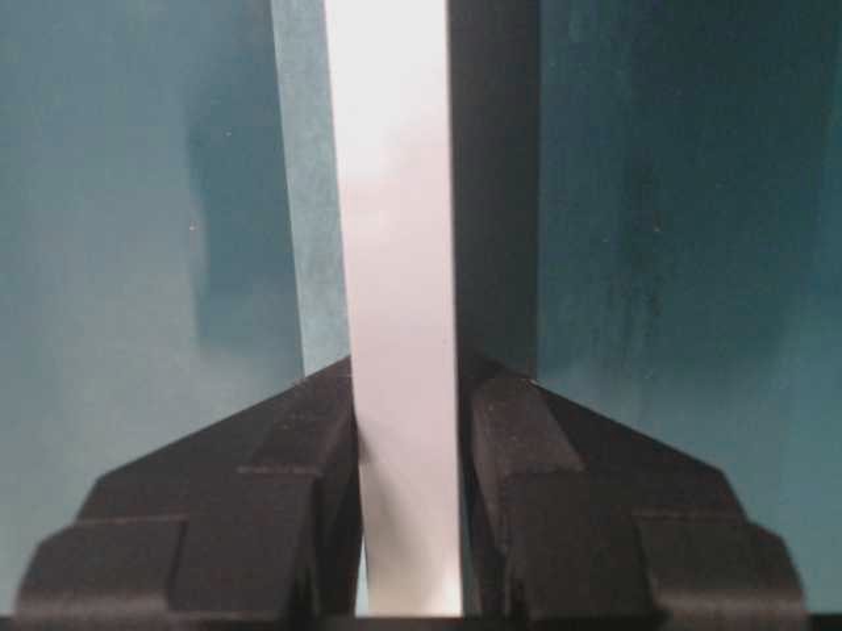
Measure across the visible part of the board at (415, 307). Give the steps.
Actual size ≈ 1.4 cm
Edges: (347, 309), (454, 306)
Size in pixels = sqrt((454 - 347)^2 + (309 - 306)^2) = 107 px
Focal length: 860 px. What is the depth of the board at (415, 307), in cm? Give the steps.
Depth = focal length * actual size / size in pixels = 860 * 1.4 / 107 = 11.3 cm
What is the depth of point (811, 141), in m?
0.153
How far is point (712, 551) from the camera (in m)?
0.075
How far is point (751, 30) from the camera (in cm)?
14.7
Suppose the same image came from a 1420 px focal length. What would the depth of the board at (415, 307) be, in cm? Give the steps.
Depth = focal length * actual size / size in pixels = 1420 * 1.4 / 107 = 18.6 cm
